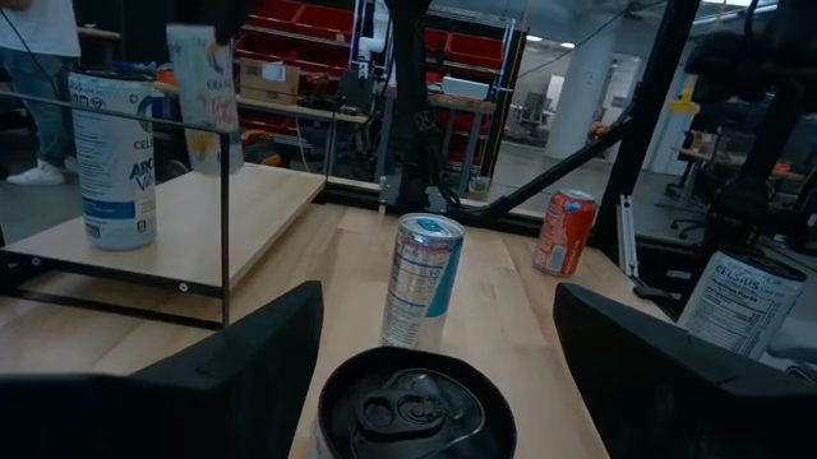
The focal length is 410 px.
Along the direction of approach, how far does the blue-and-silver can at pixel (x=429, y=233) lie ahead of the tips? Tell me briefly.
Something like 19.2 cm.

How far do the arm's fingertips sit from the white can at pixel (x=744, y=297)? Tell me briefly.
Distance is 29.6 cm.

Find the left/right offset of the black can at pixel (x=410, y=406) relative to the tips of the gripper. Tell me briefly.
That's 1.0 cm left.

how far is the black can at pixel (x=410, y=406) off the gripper line vertically in the hand cam
Tell me briefly.
Go 3.0 cm down.

